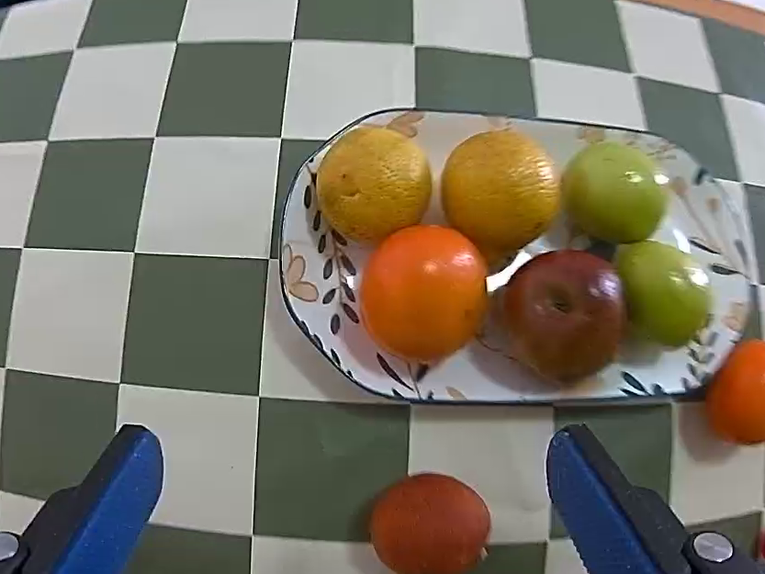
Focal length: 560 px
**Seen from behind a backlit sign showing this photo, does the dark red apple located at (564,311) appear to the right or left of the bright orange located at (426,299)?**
left

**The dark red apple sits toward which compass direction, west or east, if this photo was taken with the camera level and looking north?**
east

